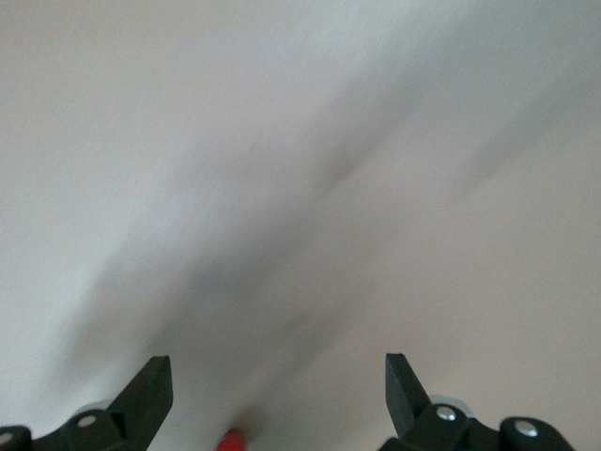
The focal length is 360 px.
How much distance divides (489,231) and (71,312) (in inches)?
13.21

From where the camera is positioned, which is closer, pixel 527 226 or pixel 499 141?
pixel 499 141

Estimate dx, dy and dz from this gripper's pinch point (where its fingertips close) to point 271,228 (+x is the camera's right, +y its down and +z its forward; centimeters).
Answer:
(-1.2, -5.8, 10.3)

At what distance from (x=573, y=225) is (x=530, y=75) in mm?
111

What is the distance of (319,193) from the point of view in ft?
0.839

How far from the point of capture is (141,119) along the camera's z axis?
241 mm

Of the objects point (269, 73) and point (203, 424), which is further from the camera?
point (203, 424)

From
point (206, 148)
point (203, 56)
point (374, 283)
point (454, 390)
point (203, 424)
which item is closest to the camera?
point (203, 56)

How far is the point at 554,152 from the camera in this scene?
23.9 cm

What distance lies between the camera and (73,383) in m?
0.327

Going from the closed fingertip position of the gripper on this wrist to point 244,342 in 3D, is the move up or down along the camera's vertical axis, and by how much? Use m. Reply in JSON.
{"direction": "down", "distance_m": 0.038}

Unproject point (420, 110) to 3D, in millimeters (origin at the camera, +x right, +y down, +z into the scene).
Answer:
(75, -75, 233)

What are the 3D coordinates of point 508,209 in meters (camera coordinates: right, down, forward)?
(0.145, -0.012, 0.254)

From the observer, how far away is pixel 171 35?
222mm

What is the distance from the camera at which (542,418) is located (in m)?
0.322

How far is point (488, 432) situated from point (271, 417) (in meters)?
0.274

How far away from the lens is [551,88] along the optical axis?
8.86 inches

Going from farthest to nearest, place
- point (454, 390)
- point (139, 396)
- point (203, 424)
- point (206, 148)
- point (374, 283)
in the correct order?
point (203, 424)
point (454, 390)
point (374, 283)
point (206, 148)
point (139, 396)

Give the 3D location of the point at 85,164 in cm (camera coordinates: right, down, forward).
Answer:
(-15.2, -4.4, 25.3)

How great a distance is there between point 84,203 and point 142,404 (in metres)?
0.193

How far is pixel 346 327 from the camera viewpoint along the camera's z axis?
0.971 feet

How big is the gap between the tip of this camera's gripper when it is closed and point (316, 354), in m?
0.153

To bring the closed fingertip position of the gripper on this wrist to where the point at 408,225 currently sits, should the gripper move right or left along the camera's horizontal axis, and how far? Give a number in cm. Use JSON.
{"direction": "right", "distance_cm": 8.7}

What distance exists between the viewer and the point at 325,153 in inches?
9.66

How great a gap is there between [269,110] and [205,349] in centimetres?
20.4

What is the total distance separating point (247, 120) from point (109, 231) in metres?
0.135

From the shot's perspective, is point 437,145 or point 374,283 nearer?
point 437,145
